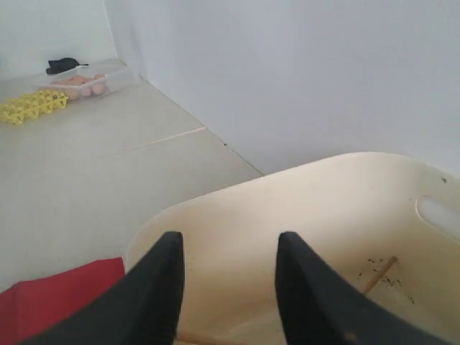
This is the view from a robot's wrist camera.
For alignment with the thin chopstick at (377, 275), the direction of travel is right.
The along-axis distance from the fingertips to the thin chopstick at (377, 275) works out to 18.8 cm.
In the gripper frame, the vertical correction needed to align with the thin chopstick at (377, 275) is 15.8 cm down.
